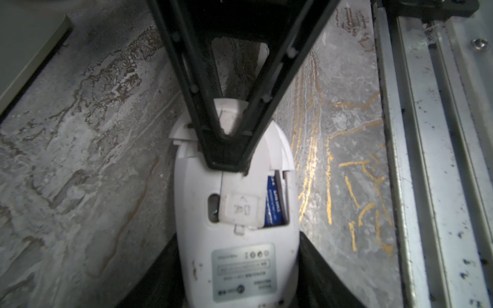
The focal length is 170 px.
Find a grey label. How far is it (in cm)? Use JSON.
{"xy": [244, 266], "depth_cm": 7.3}
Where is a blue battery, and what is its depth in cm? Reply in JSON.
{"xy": [273, 205], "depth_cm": 7.9}
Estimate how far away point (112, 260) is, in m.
0.097
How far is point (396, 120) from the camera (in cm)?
12.3
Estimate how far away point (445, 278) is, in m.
0.093
